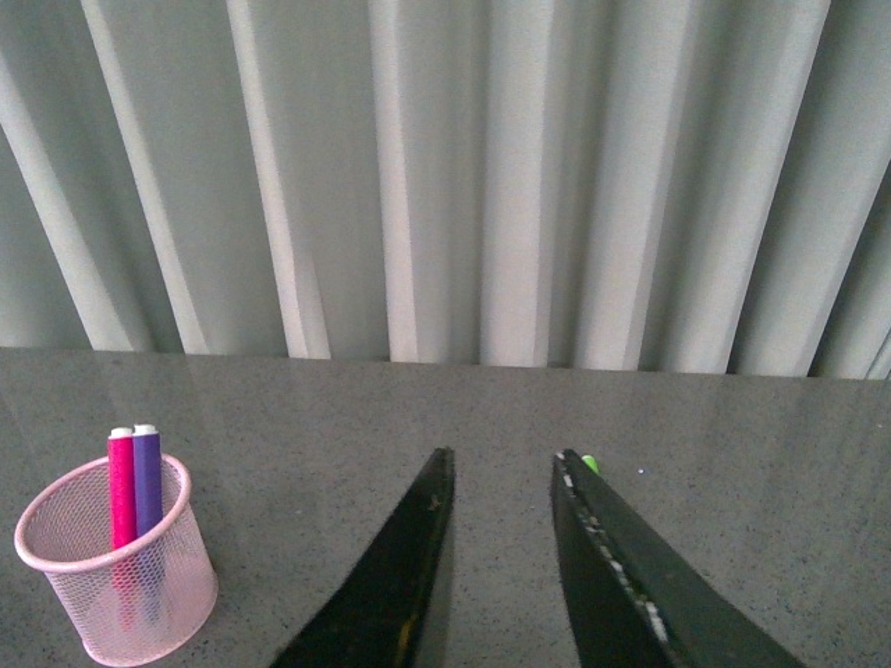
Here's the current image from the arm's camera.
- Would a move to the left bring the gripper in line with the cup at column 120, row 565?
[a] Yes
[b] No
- [a]
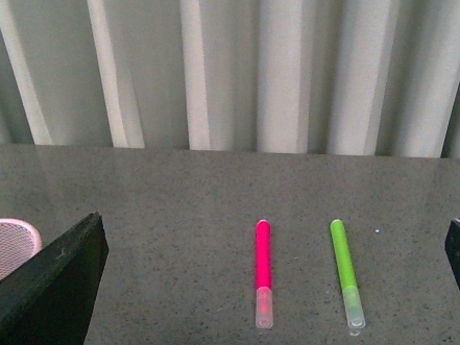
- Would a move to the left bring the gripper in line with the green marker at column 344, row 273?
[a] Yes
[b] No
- [b]
